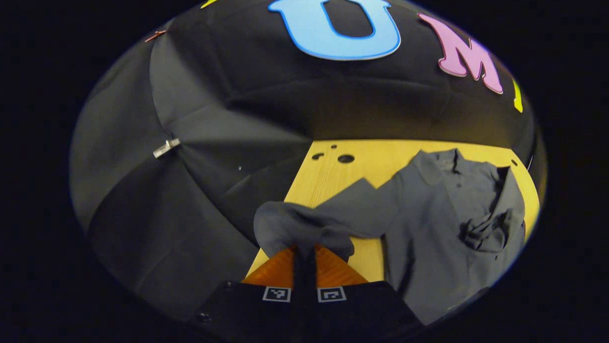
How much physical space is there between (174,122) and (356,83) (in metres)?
0.59

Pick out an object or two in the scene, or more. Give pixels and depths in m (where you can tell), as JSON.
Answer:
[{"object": "sleeve", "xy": [306, 226]}, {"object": "wooden table", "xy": [375, 155], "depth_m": 0.487}, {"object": "shirt", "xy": [445, 232]}]

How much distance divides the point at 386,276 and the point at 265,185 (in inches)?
22.07

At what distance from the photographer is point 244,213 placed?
1.960 ft

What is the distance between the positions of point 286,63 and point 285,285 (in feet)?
1.66

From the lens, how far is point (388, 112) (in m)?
0.43

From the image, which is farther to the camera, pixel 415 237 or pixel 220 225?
pixel 220 225

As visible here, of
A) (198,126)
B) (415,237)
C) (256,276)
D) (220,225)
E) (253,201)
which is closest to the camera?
(256,276)

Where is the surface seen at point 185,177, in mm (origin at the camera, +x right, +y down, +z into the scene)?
(-406, 22, 436)

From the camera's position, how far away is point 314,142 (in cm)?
65.7

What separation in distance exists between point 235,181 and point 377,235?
521 mm

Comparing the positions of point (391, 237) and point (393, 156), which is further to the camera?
point (393, 156)

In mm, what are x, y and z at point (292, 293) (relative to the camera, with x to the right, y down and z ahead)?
(-7, 75, 62)

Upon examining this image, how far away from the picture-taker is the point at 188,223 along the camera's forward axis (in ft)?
1.37

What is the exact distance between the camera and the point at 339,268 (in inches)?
3.60

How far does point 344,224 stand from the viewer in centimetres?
27.5

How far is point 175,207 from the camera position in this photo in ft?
1.28

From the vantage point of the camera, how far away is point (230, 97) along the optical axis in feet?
1.50
